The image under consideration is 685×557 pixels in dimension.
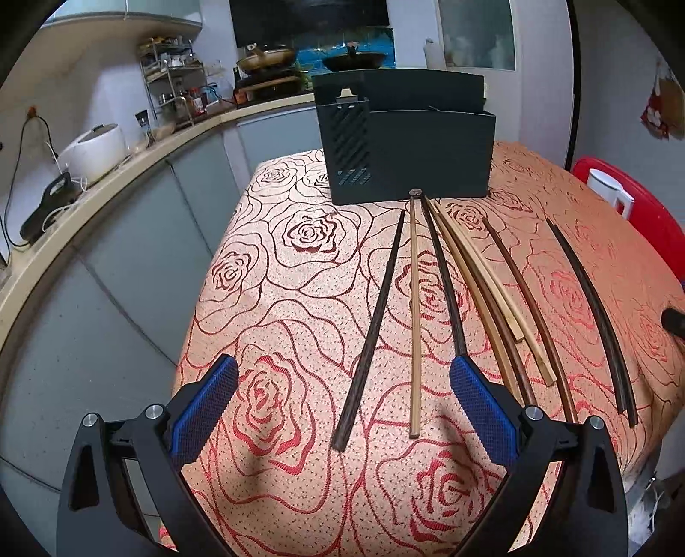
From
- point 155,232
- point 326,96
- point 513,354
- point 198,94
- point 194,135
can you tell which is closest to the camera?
point 513,354

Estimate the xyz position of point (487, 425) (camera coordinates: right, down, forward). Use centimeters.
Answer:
(5.1, 4.9, 7.3)

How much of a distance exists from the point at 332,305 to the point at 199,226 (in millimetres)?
800

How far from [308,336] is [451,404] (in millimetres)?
108

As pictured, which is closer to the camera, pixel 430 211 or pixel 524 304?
pixel 524 304

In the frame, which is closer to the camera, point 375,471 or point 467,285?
point 375,471

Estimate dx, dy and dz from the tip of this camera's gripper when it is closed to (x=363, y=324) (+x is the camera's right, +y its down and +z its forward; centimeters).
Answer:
(1.6, -0.6, 5.7)

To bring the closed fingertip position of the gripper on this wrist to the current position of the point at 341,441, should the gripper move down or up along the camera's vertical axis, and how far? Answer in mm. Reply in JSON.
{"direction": "down", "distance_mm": 54}

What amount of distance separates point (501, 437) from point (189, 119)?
1.457 m

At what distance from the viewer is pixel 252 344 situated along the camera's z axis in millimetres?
186

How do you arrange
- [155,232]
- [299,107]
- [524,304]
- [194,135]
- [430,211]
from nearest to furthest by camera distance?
[524,304]
[430,211]
[155,232]
[194,135]
[299,107]

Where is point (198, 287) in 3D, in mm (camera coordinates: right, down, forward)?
(-469, 11, 777)

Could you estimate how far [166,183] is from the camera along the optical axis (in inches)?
23.92

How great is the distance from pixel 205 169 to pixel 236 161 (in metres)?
0.261

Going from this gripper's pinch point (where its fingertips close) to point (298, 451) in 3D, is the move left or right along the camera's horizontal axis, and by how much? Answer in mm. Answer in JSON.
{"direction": "left", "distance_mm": 25}

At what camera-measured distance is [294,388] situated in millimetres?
158

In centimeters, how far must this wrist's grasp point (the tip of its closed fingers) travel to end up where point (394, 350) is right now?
5.3

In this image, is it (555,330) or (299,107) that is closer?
(555,330)

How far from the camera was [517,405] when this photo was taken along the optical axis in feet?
0.227

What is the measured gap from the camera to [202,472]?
11.6 cm

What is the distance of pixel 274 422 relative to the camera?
0.465ft

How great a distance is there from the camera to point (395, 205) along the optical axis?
0.304 metres

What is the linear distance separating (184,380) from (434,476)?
18.2 centimetres

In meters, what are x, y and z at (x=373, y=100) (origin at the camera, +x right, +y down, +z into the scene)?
(0.037, -0.217, 0.255)

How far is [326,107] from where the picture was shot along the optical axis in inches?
9.15

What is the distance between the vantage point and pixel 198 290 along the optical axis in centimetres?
77.0

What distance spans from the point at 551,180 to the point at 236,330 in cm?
54.3
